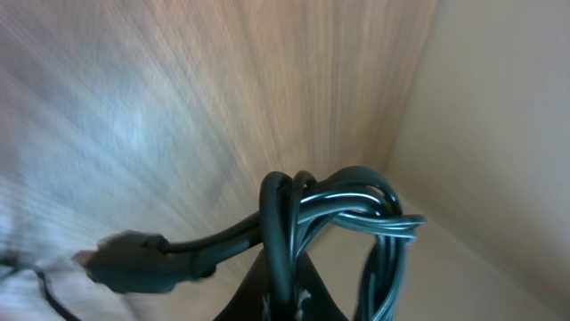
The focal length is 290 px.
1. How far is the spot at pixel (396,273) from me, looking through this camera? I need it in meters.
~0.113 m
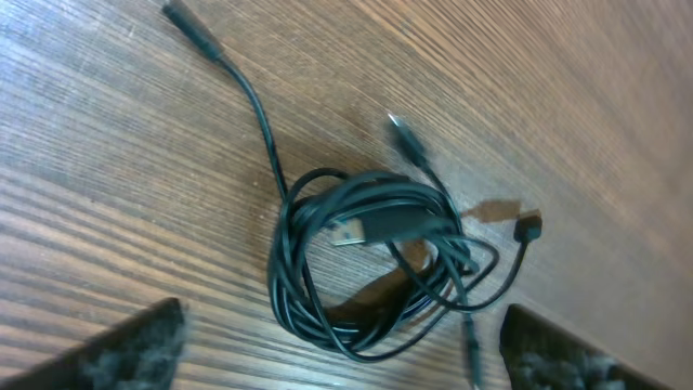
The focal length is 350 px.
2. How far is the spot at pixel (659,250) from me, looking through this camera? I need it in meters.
~0.297 m
